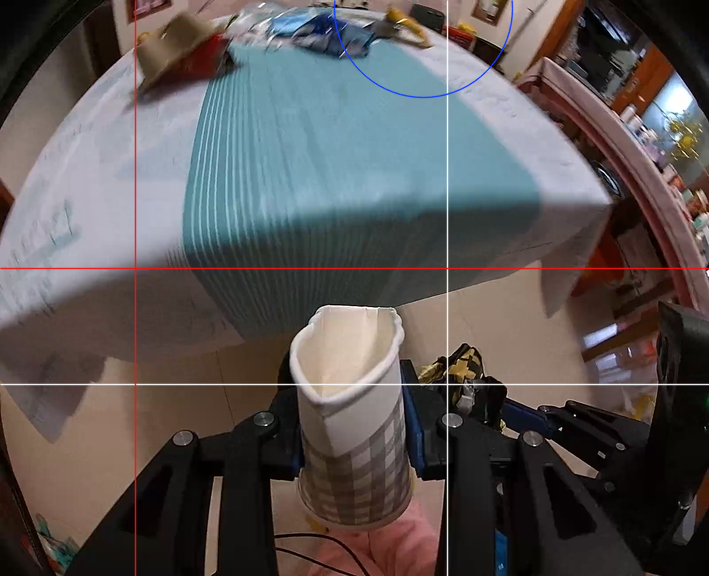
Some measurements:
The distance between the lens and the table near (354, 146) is 0.145m.
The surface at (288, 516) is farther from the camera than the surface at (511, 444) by 0.490m.
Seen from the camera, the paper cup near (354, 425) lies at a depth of 0.067m.
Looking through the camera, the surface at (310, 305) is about 0.191m away.
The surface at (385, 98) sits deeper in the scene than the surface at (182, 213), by 0.062m.
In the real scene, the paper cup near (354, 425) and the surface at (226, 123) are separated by 0.188m, point to point.
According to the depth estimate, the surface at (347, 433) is 0.067m from the camera.
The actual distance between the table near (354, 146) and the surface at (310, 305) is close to 0.110m.
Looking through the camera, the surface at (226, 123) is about 0.141m away.
